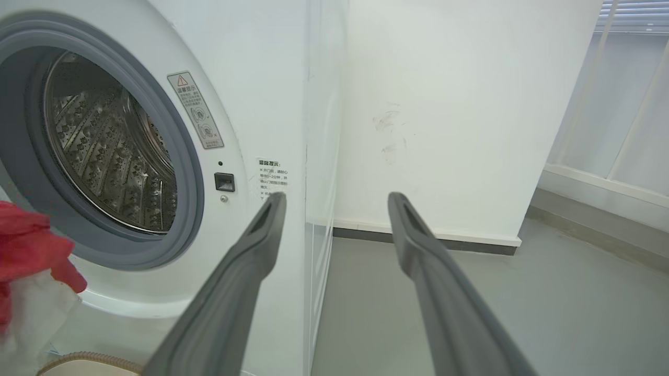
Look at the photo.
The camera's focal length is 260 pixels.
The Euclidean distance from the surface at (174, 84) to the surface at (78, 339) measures 557 millimetres.
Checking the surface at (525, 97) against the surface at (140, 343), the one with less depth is the surface at (140, 343).
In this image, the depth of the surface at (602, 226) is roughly 1077 millimetres.
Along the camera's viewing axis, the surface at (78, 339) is 465 millimetres out.
